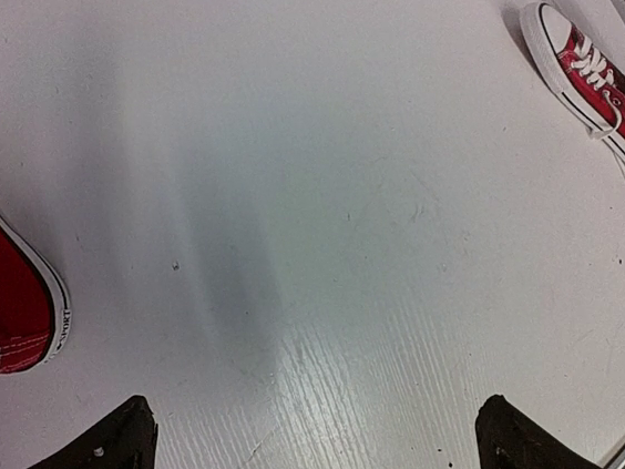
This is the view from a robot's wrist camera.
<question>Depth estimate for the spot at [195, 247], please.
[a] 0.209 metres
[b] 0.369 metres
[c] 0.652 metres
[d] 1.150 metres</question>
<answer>[a]</answer>
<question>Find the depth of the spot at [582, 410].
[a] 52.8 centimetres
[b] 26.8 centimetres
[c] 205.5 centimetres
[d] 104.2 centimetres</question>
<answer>[b]</answer>
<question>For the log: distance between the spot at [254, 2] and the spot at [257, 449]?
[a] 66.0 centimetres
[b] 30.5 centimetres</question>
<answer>[b]</answer>
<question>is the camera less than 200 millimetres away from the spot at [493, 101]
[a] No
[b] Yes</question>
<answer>[a]</answer>
